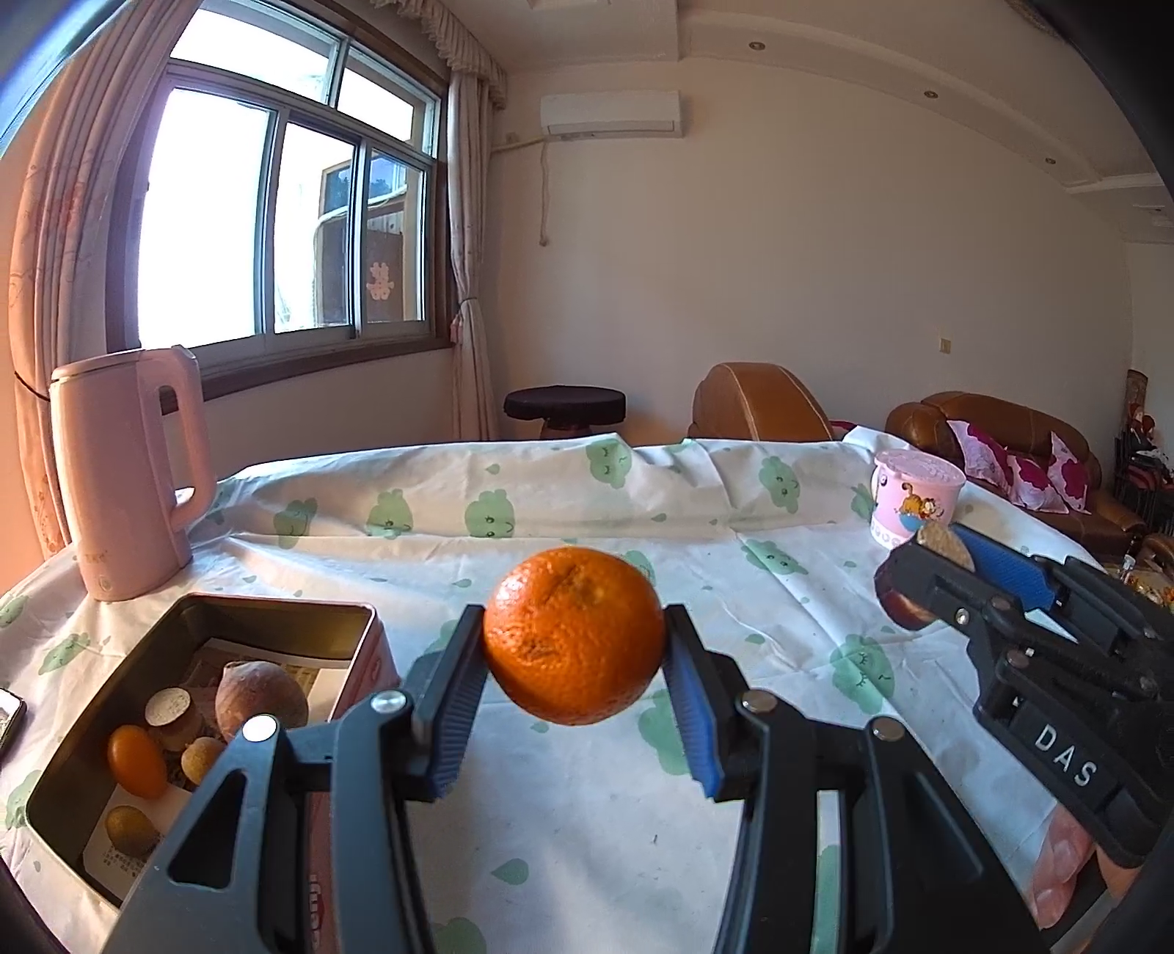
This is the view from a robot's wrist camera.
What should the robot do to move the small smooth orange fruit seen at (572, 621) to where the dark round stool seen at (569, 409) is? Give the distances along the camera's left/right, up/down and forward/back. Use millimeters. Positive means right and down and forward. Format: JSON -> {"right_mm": -24, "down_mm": -445, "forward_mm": 1903}
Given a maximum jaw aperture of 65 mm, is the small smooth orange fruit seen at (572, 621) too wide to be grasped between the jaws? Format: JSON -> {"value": false}
